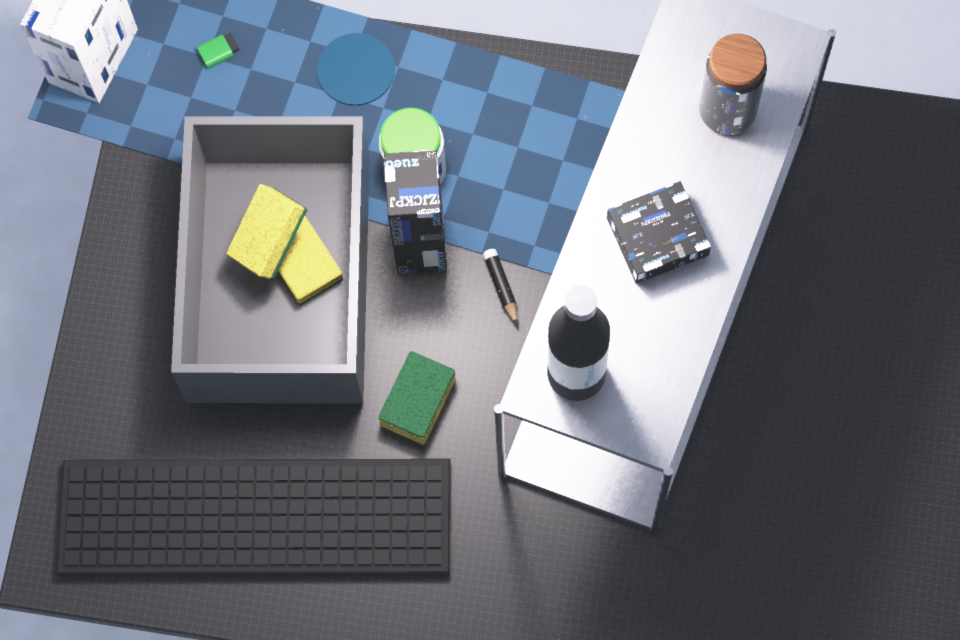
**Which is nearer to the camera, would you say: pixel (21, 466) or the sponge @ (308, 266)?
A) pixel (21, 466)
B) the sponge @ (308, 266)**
B)

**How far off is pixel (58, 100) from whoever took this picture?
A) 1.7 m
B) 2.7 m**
B)

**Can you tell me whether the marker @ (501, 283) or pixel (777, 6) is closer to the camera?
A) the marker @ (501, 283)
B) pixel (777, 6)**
A)

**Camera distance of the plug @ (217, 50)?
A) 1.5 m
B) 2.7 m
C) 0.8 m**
B)

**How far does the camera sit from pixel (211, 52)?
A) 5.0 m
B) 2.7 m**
B)

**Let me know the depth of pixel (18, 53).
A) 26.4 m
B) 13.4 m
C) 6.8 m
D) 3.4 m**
D)

